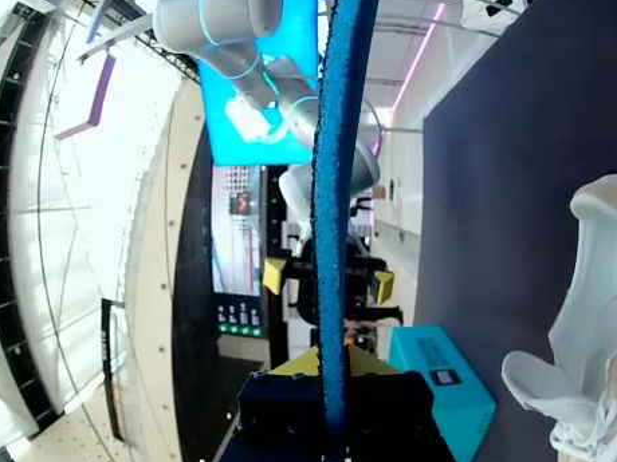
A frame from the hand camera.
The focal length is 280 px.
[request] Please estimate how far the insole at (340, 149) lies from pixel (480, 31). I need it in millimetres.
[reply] Looks like 1576 millimetres.
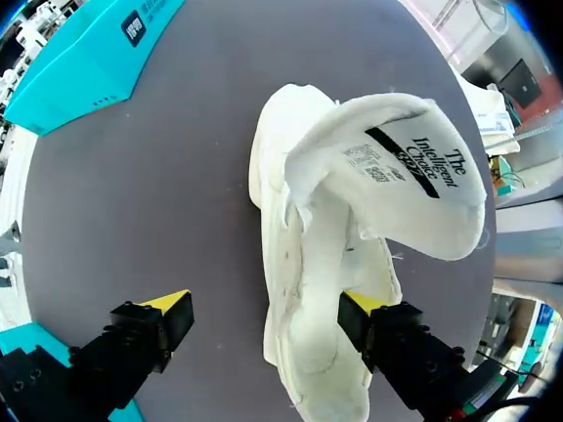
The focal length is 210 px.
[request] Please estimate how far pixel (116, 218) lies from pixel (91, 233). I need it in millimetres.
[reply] Looks like 54 millimetres.
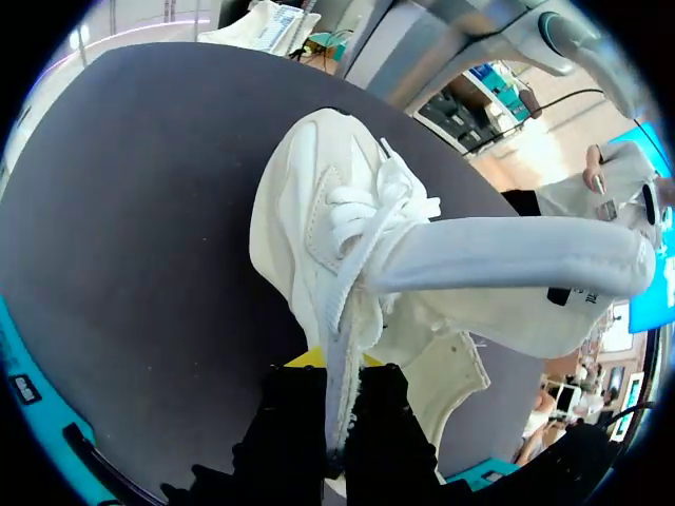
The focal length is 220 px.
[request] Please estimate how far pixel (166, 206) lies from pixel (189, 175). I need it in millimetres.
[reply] Looks like 42 millimetres.
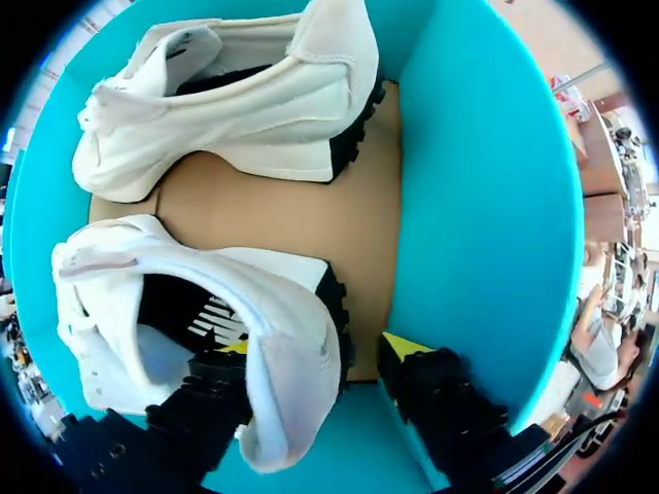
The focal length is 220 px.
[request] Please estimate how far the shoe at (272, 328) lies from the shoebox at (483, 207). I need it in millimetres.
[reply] Looks like 91 millimetres.
